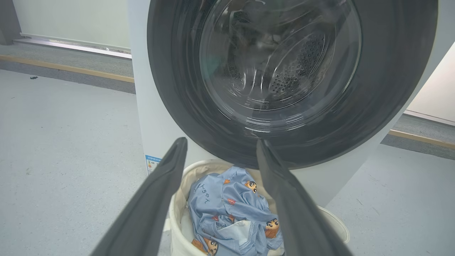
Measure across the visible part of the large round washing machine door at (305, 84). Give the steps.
Physical span ≈ 47.4 cm
Edge pixels: (155, 84), (412, 84)
Apparent span = 412 − 155 = 257 px
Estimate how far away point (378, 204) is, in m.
0.710
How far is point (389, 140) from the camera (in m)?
1.086
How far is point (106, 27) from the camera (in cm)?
117.9
